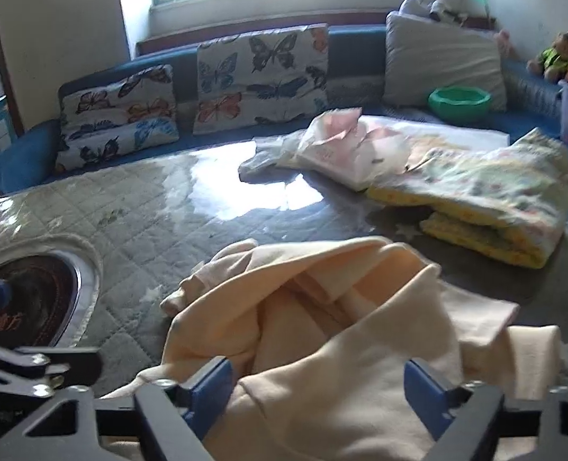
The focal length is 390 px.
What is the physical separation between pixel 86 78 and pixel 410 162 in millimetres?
1936

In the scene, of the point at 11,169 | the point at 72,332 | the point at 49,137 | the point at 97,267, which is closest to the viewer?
the point at 72,332

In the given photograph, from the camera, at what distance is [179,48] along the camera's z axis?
73.23 inches

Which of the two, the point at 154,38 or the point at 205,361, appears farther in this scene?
the point at 154,38

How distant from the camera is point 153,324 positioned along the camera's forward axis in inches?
11.45

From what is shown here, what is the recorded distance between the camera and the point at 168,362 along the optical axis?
0.706 feet

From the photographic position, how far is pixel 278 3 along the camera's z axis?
7.434ft

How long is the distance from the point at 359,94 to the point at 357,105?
8.1 centimetres

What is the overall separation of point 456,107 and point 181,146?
1132 mm

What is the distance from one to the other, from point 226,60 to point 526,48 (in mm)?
1581

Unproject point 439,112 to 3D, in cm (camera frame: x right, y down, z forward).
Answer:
(62.7, -49.9, 147.9)

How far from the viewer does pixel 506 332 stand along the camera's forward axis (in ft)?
0.684

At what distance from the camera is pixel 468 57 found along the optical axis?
163.4 cm

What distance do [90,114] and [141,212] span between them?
158.1 cm

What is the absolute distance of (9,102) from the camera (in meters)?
1.854

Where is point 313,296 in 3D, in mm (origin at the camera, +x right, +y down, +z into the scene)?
(18, 39, 231)

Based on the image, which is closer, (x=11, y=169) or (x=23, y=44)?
(x=11, y=169)

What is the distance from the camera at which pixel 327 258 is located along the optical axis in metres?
0.230

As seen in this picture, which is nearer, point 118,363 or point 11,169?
point 118,363

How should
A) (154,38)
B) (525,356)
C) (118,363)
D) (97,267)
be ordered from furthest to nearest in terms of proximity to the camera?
(154,38) → (97,267) → (118,363) → (525,356)

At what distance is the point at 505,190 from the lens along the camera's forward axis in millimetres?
332

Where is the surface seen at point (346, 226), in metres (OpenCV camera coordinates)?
(0.060, -0.004, 0.370)

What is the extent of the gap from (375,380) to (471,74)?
1.863 meters
